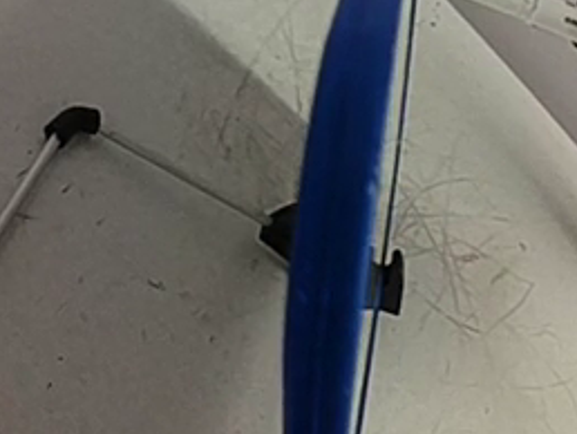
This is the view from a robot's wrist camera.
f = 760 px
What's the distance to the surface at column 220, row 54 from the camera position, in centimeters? 40.2
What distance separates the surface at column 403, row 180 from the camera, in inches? 17.6
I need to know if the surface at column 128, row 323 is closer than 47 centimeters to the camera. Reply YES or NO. YES
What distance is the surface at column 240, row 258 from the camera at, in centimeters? 32.9
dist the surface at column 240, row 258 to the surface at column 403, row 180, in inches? 6.0
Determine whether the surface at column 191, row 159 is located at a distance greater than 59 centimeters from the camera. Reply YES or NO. NO
